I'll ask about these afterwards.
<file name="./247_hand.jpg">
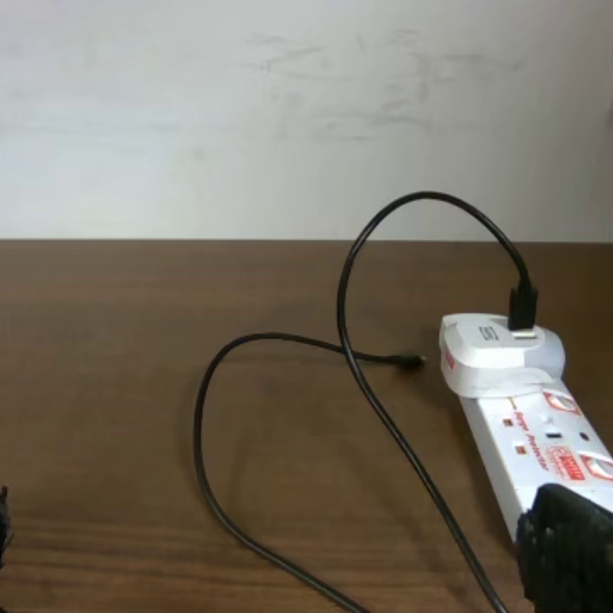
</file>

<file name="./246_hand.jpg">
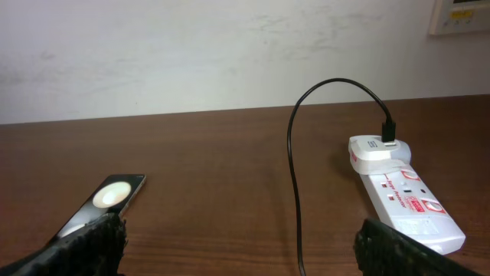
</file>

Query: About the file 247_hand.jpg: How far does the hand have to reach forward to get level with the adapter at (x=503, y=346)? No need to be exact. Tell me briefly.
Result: 0.22 m.
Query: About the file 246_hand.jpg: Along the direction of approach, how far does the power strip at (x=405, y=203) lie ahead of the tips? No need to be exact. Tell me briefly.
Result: 0.15 m along the approach axis.
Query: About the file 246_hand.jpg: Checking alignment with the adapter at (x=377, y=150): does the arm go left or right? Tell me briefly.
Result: The adapter at (x=377, y=150)? right.
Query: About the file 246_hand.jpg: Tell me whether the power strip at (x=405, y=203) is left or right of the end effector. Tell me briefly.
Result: I'd say right.
